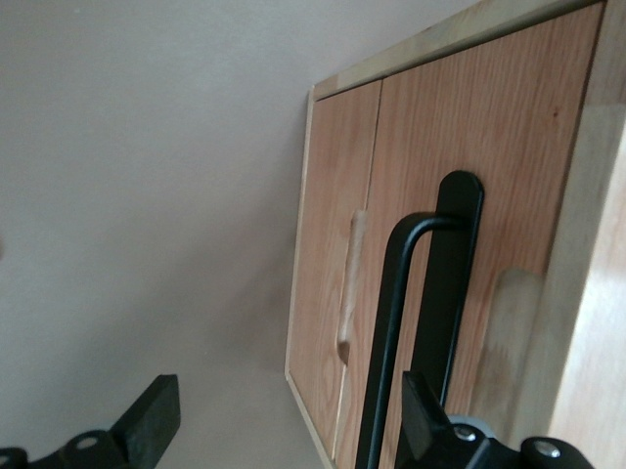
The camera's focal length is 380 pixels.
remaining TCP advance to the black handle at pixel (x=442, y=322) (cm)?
2.5 cm
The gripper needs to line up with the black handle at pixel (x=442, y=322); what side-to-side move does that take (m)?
0.075 m to the right
